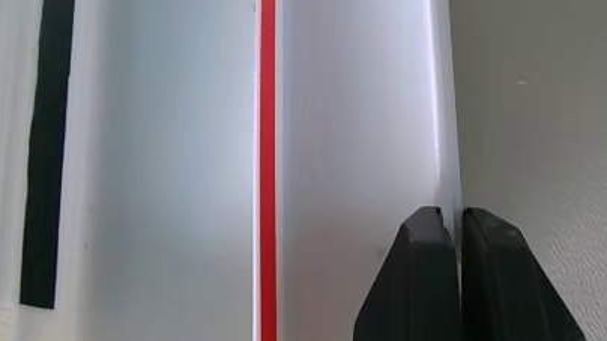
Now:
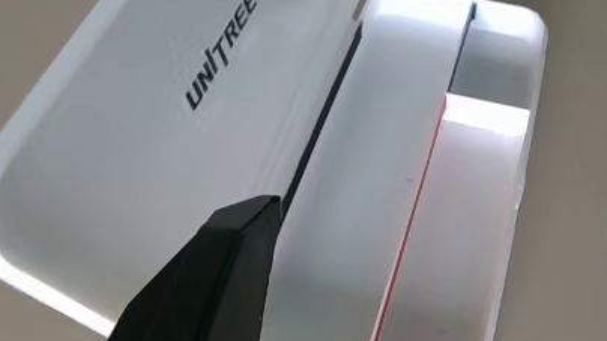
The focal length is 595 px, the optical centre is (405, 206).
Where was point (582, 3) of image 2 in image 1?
out of view
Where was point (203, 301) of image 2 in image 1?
on the gripper
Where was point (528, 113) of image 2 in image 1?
out of view
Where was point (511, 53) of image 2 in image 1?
out of view
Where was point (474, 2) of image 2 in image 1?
out of view
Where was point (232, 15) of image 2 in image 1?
out of view
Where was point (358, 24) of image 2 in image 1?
out of view
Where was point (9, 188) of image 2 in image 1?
out of view
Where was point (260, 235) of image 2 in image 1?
on the gripper
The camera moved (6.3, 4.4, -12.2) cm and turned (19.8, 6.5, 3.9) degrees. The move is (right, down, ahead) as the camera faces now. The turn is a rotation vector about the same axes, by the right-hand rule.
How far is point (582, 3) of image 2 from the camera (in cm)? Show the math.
Same point in image 1: out of view, so can't triangulate
Estimated depth ≈ 30.3 cm
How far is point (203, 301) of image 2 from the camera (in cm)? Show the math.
Same point in image 1: it moves with the camera, so can't triangulate
Estimated depth ≈ 8.5 cm
